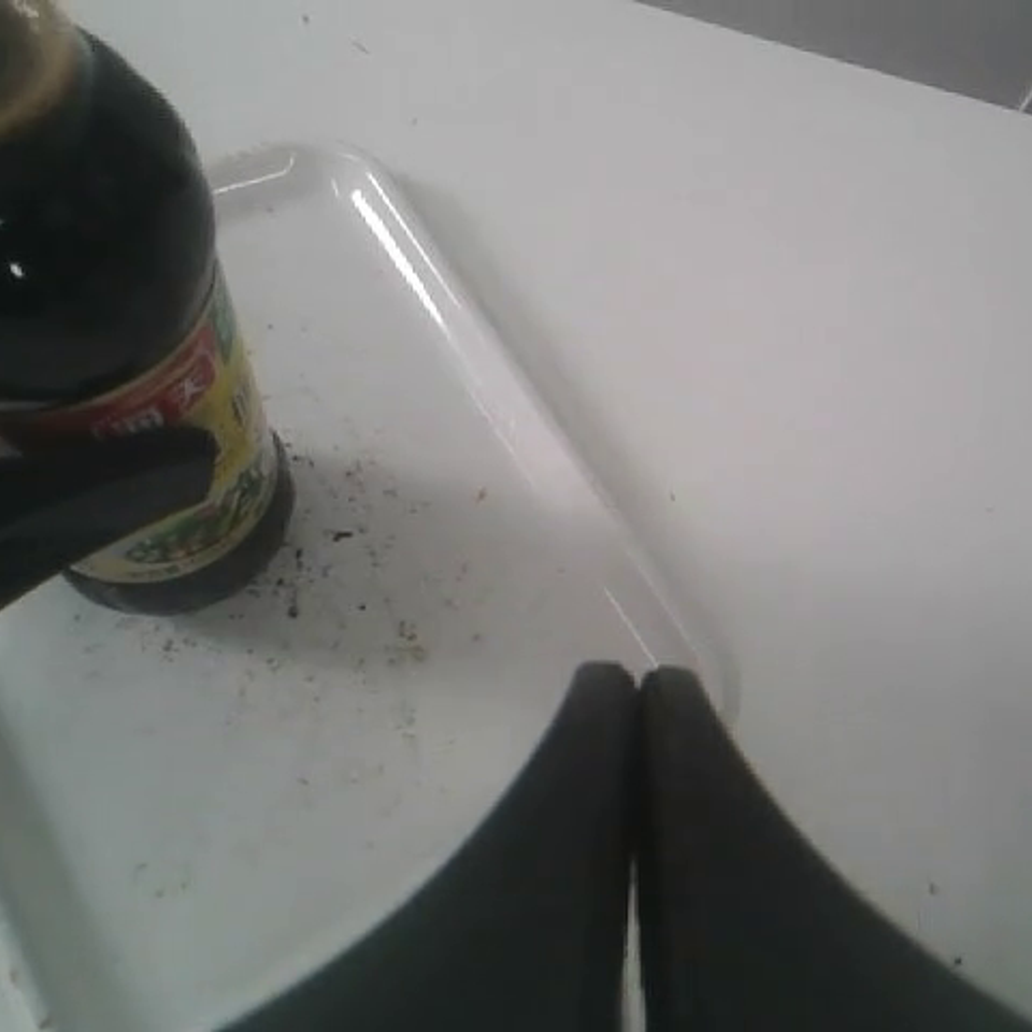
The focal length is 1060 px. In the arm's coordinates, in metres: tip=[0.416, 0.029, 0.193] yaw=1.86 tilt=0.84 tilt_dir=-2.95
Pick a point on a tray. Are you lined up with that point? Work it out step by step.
Tray: at (203, 796)
Where the gripper would land if lowered vertically: (536, 912)
Offset right in the picture ≈ -0.090 m
Offset up in the picture ≈ 0.026 m
Picture right, in the arm's axes = (cos(yaw), sin(yaw)) = (cos(1.86), sin(1.86)) = (-0.285, 0.958)
Picture up, in the arm's axes = (-sin(yaw), cos(yaw)) = (-0.958, -0.285)
Move = offset right × picture right + offset up × picture up = -0.090 × (-0.285, 0.958) + 0.026 × (-0.958, -0.285) = (0.001, -0.094) m
Target = tip + move = (0.416, 0.029) + (0.001, -0.094) = (0.417, -0.065) m
Distance to move = √(0.001² + (-0.094)²) = 0.094 m
Lined up (within 0.02 m)? 0.094 ≥ 0.02, so no
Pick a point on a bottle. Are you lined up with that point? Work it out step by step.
Bottle: at (93, 317)
Where the gripper would land if lowered vertically: (536, 912)
Offset right in the picture ≈ -0.088 m
Offset up in the picture ≈ 0.078 m
Picture right, in the arm's axes = (cos(yaw), sin(yaw)) = (cos(1.86), sin(1.86)) = (-0.285, 0.958)
Picture up, in the arm's axes = (-sin(yaw), cos(yaw)) = (-0.958, -0.285)
Move = offset right × picture right + offset up × picture up = -0.088 × (-0.285, 0.958) + 0.078 × (-0.958, -0.285) = (-0.050, -0.107) m
Target = tip + move = (0.416, 0.029) + (-0.050, -0.107) = (0.366, -0.078) m
Distance to move = √((-0.050)² + (-0.107)²) = 0.118 m
Lined up (within 0.02 m)? 0.118 ≥ 0.02, so no
